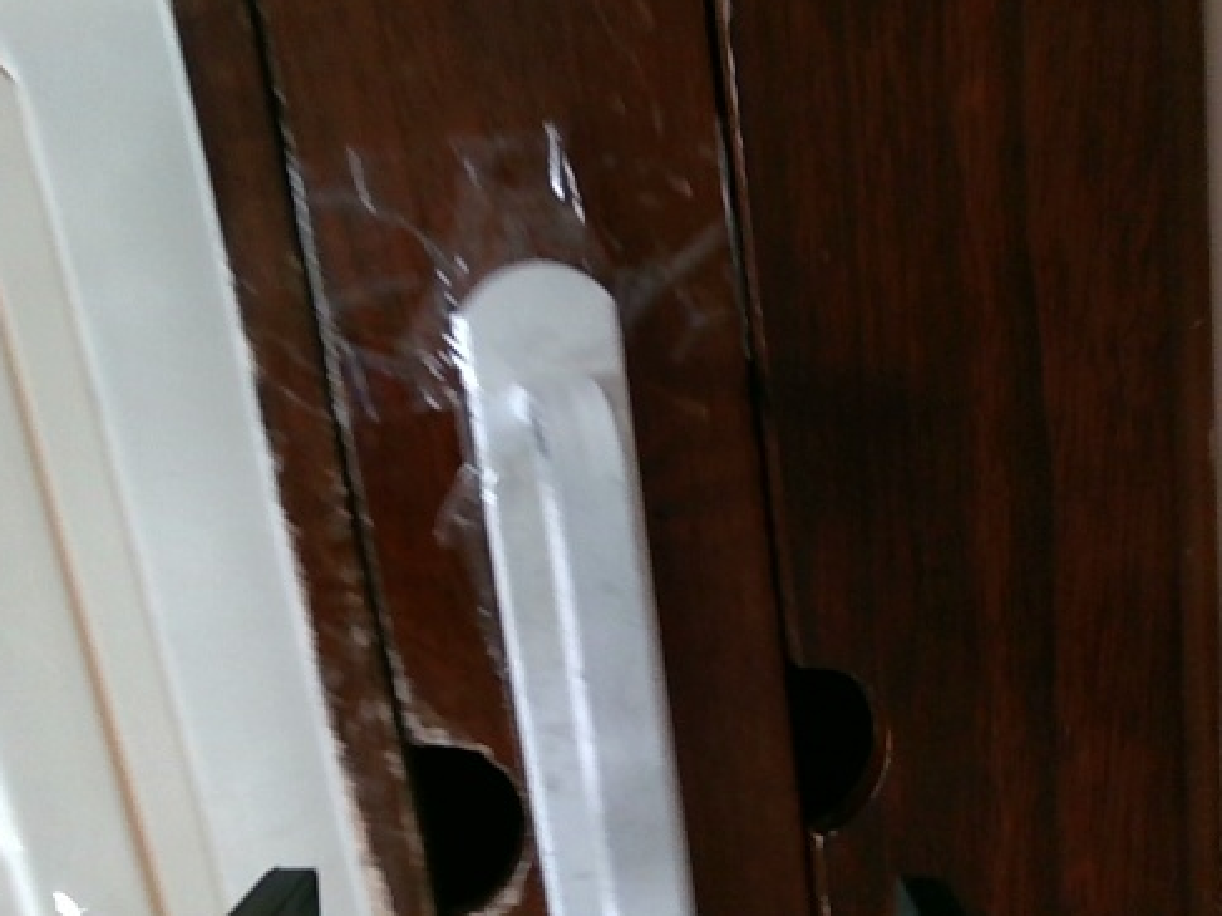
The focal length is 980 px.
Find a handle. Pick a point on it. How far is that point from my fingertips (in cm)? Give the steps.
Where the fingertips would meet: at (599, 834), depth: about 16.3 cm
Handle: at (578, 661), depth: about 19.0 cm
Ahead = object depth - fingertip depth = 19.0 - 16.3 = 2.7 cm
Right of the fingertips: about -0.6 cm
Down from the fingertips: about -2.5 cm
Distance = sqrt(ahead^2 + right^2 + down^2) = sqrt(2.7^2 + (-0.6)^2 + (-2.5)^2) = 3.7 cm
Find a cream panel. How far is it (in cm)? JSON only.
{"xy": [41, 533], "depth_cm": 18.6}
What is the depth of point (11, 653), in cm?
19.0
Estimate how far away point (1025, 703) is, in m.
0.231
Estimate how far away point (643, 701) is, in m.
0.195
